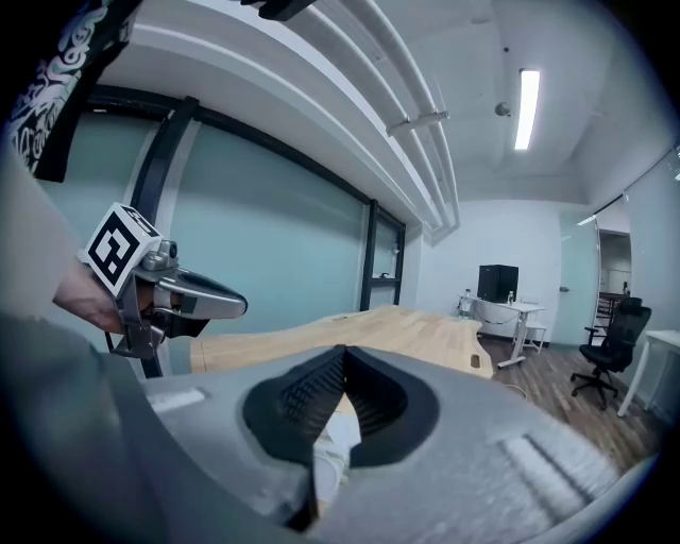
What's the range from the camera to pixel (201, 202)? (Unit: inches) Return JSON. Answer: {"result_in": 25.0}
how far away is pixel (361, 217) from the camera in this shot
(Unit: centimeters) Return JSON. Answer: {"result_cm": 166.0}
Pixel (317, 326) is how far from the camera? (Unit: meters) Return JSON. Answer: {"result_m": 0.740}
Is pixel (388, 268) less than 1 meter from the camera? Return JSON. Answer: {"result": false}
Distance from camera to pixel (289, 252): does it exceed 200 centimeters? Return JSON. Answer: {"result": false}
